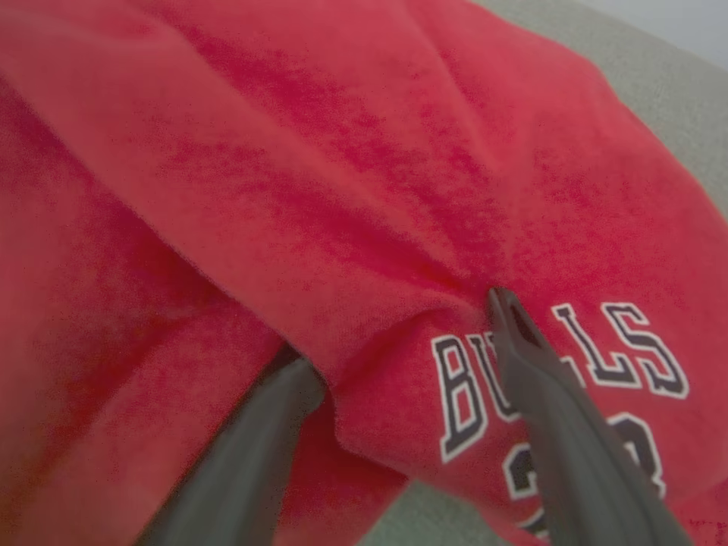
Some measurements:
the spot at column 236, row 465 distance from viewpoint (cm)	6.5
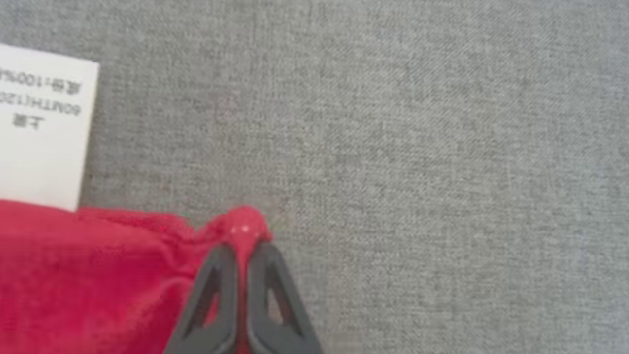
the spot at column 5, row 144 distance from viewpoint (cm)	10.8
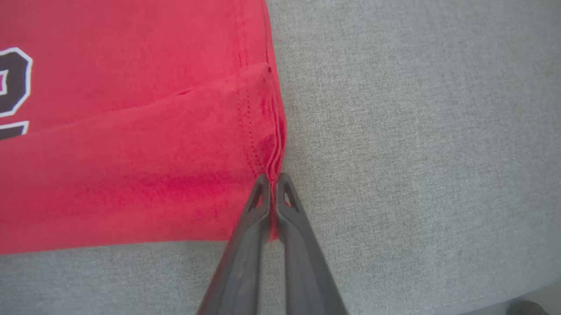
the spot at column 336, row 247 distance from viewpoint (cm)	11.7
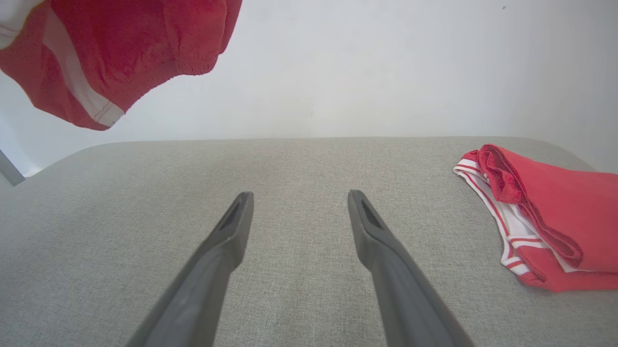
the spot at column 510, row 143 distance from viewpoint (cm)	39.7
